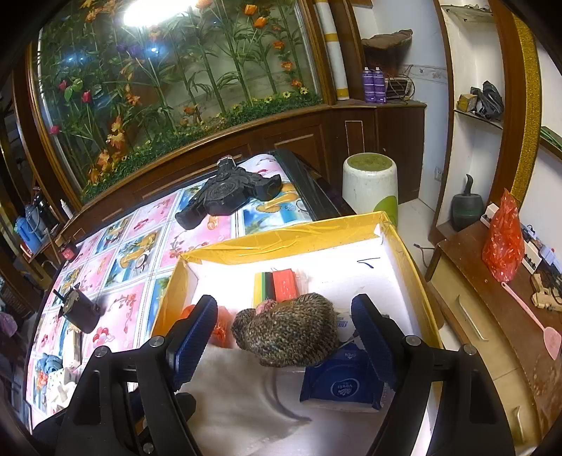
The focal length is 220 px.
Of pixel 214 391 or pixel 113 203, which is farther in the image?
pixel 113 203

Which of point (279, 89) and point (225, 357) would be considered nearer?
point (225, 357)

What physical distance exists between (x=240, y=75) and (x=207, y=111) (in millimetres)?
273

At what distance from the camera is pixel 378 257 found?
203 millimetres

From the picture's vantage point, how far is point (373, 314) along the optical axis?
88 millimetres

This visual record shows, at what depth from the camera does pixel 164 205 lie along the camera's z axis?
0.465m

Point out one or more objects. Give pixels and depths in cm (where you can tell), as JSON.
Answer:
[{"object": "white cloth", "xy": [239, 386], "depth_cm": 14.6}, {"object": "wooden side table", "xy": [492, 316]}, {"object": "white stool", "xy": [371, 179], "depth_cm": 87.4}, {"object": "yellow-rimmed box", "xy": [281, 242], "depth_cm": 22.1}, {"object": "brown knitted hat", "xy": [292, 337], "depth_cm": 10.7}, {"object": "blue tissue pack", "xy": [344, 386], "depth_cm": 11.1}]

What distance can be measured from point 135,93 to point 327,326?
1.357 m

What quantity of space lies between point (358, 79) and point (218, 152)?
928 mm

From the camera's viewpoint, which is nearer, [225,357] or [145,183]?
[225,357]

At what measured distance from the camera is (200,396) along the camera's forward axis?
140 mm

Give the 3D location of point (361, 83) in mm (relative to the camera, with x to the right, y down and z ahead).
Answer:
(446, -915, 951)

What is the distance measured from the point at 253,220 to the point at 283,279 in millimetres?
149

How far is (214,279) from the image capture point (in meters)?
0.244

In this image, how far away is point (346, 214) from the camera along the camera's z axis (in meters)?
0.290

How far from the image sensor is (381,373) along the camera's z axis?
6.6 cm

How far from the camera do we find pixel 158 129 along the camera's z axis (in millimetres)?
967

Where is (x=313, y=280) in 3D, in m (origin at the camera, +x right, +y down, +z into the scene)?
(0.028, 0.039, 0.206)
